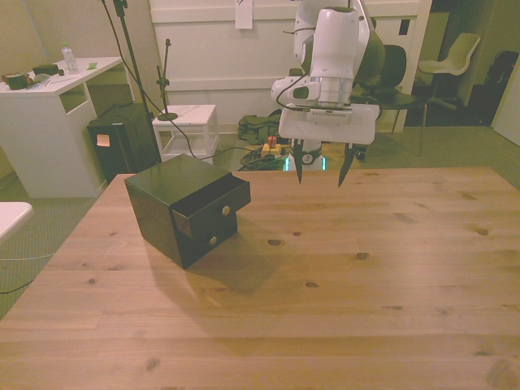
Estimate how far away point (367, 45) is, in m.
0.672
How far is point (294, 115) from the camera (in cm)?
66.9
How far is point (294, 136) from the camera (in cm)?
68.1
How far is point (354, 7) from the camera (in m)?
0.742
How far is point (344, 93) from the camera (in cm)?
62.0
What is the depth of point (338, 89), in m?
0.615
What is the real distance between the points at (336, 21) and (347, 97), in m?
0.136
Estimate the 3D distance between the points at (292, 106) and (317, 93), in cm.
5.7
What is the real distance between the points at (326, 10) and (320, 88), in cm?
14.2
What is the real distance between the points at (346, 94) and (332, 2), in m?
0.302
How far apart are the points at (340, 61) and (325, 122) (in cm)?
11.9
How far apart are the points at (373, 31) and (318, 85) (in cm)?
22.2
